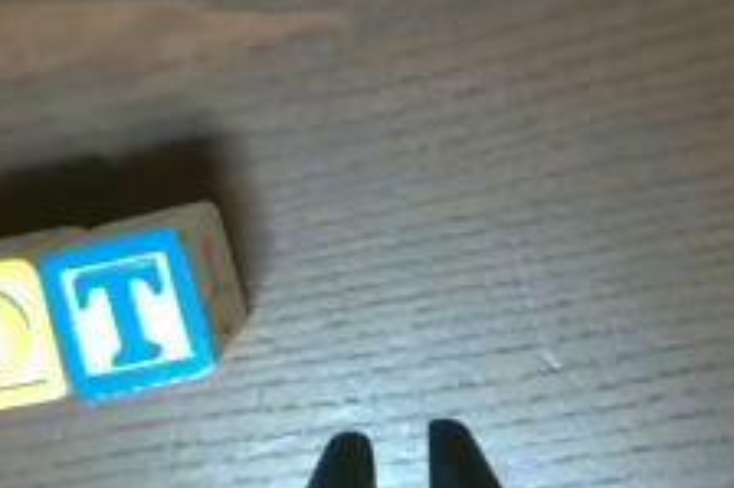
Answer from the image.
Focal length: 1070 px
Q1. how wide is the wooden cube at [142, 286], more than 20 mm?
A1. Yes.

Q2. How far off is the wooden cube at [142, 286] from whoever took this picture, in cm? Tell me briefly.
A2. The wooden cube at [142, 286] is at a depth of 20.7 cm.

